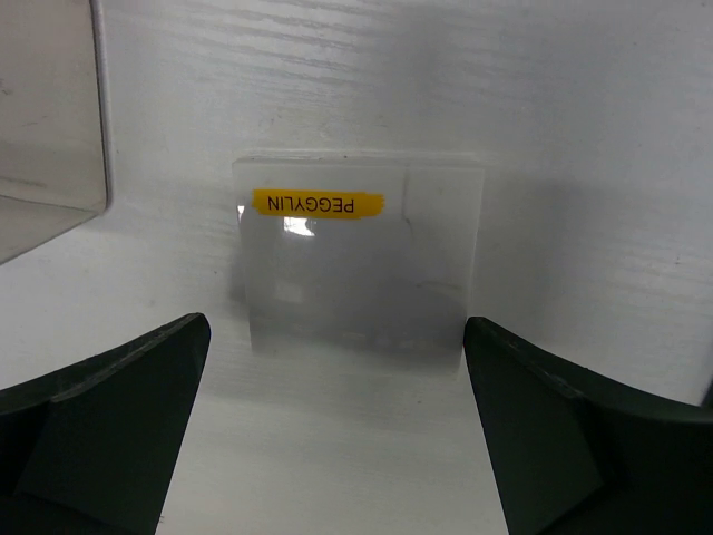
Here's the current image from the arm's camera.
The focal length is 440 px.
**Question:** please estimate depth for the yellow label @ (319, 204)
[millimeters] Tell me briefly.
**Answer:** Around 139 millimetres.

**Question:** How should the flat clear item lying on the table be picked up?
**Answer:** Grip it gently by its opposite edges, since it looks thin and smooth.

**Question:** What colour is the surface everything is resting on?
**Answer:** The surface is a pale whitish grey.

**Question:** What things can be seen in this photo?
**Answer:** A flat clear rectangular item with a labelled strip, part of a container at the upper left, and two dark gripper fingers on a pale surface.

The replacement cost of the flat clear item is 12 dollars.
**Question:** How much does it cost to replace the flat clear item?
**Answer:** 12 dollars

